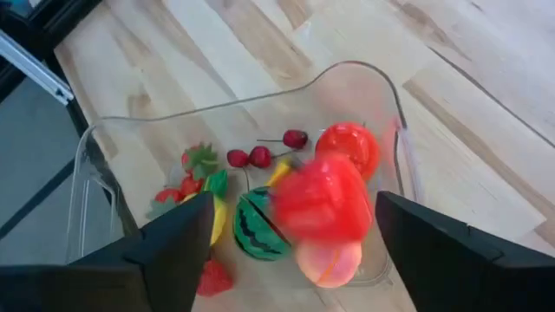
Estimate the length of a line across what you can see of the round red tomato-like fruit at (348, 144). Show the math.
True size ≈ 5.1 cm
Opposite edges: (325, 131), (378, 161)
Size in pixels = √((378 - 325)² + (161 - 131)²) = 61 px
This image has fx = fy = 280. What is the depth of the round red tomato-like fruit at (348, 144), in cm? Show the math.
Distance from the camera = focal length · true size / size in pixels = 280 · 5.1 / 61 = 23.4 cm
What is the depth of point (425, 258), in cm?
7.9
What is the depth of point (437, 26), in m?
0.270
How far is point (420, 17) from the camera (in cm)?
27.7
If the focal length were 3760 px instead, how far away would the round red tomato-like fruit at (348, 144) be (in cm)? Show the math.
Distance from the camera = focal length · true size / size in pixels = 3760 · 5.1 / 61 = 314.4 cm
